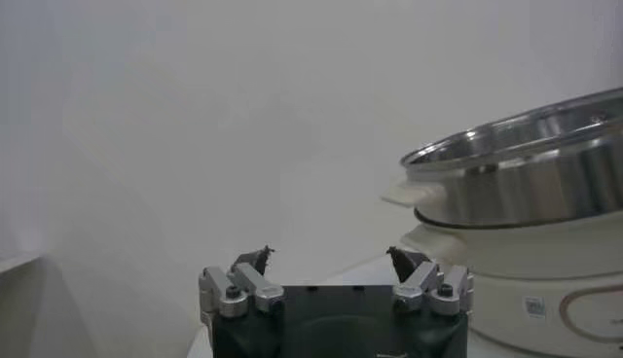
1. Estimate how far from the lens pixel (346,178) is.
It's about 0.669 m away.
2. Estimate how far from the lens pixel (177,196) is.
It's about 0.635 m away.
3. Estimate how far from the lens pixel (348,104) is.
It's about 0.645 m away.
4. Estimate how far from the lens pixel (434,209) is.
It's about 0.357 m away.
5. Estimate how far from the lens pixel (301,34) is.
It's about 0.614 m away.
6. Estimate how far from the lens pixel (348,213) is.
It's about 0.681 m away.
